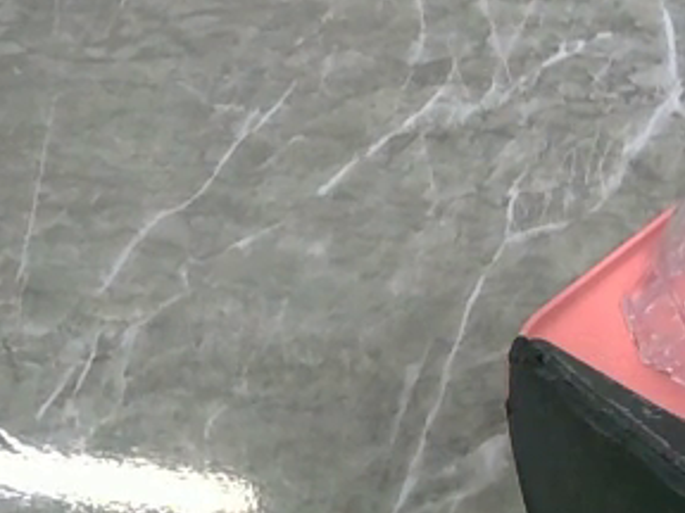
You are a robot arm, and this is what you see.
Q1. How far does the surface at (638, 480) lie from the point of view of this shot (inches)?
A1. 3.8 inches

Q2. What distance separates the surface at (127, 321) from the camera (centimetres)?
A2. 37.4 centimetres

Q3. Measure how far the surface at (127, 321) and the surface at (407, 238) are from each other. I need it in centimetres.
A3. 12.4 centimetres

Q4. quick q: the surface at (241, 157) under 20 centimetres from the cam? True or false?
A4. false

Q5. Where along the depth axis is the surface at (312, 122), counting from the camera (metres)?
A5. 0.420 metres

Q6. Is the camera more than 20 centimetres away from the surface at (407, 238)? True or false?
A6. true

